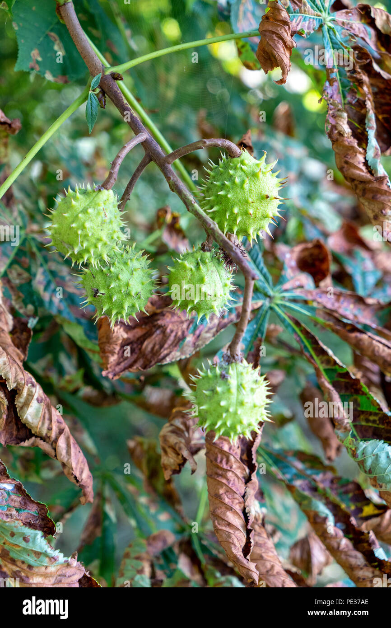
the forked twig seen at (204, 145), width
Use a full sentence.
The width of the forked twig seen at (204, 145) is 0.5 centimetres.

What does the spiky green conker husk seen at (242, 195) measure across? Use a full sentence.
The spiky green conker husk seen at (242, 195) measures 5.1 centimetres across.

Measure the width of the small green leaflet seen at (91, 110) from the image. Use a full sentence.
The width across the small green leaflet seen at (91, 110) works out to 0.7 centimetres.

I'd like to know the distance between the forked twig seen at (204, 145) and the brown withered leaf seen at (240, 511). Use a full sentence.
The forked twig seen at (204, 145) and the brown withered leaf seen at (240, 511) are 23.0 centimetres apart.

